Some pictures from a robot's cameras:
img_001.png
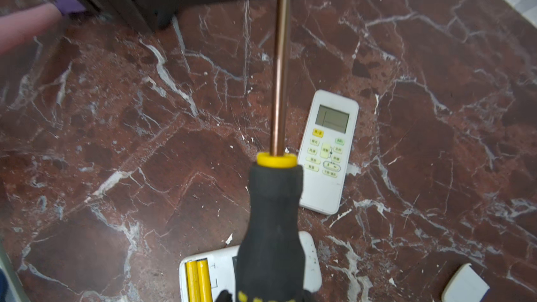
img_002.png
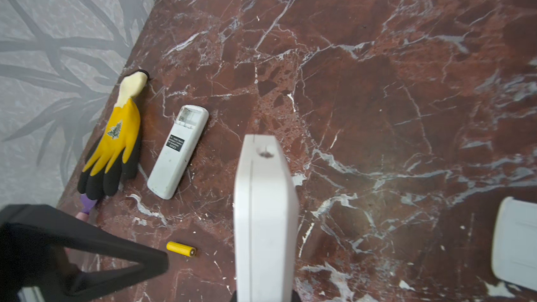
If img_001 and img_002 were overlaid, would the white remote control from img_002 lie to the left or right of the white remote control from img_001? left
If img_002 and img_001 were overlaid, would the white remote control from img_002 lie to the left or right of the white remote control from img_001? left
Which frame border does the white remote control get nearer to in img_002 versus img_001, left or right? left
